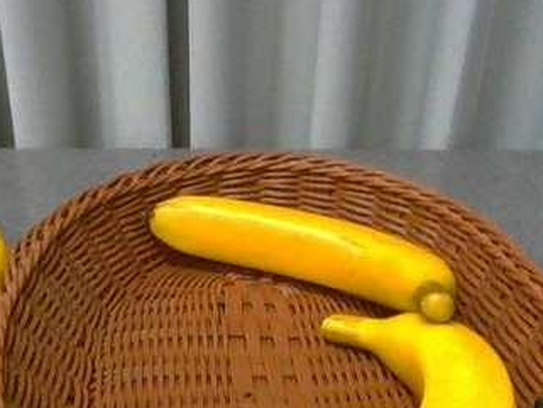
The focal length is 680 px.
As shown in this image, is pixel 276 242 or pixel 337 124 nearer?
pixel 276 242

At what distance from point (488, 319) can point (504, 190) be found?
28.8 cm

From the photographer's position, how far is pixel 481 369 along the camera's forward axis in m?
0.296

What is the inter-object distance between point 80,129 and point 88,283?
13.49 inches

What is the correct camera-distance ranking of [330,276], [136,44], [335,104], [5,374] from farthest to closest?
[335,104], [136,44], [330,276], [5,374]

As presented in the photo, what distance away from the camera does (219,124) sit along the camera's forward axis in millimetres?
665

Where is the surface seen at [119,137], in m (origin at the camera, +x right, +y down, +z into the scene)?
(-0.153, -0.066, 0.672)

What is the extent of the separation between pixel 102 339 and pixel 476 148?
49.5cm

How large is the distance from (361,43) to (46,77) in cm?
29.7

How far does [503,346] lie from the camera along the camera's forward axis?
0.329 m

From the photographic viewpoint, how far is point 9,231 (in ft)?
1.613

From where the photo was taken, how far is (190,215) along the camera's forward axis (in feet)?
1.340

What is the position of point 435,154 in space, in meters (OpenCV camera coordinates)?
(0.157, -0.046, 0.686)

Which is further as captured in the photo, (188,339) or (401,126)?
(401,126)

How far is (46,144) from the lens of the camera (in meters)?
0.660

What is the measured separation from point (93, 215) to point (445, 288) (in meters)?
0.197

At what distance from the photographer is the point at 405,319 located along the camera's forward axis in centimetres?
34.5

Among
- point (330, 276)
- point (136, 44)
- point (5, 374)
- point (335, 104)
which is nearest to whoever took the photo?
point (5, 374)

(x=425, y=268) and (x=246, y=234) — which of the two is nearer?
(x=425, y=268)

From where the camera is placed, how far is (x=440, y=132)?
0.694 meters

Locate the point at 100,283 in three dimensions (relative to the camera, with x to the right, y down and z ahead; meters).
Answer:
(-0.099, 0.046, 0.379)

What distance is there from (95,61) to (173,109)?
0.088 meters

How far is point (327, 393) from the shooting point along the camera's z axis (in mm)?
330
